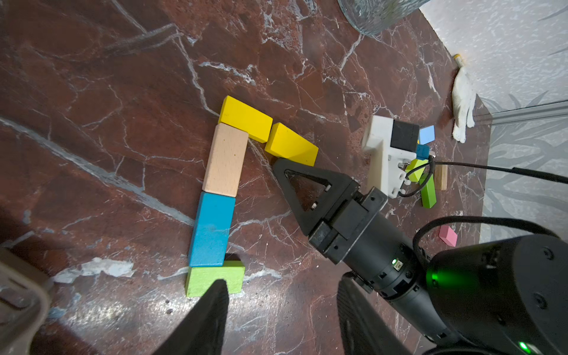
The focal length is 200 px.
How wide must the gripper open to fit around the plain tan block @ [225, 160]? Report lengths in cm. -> 3.1 centimeters
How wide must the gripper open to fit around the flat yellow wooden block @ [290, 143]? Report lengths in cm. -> 2.9 centimeters
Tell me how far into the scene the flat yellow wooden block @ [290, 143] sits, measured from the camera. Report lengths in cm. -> 21.9 centimeters
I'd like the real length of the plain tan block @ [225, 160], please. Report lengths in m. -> 0.059 meters
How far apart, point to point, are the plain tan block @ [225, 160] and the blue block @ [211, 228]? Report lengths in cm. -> 5.8 centimeters
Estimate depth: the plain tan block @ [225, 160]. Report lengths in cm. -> 18.2 centimeters
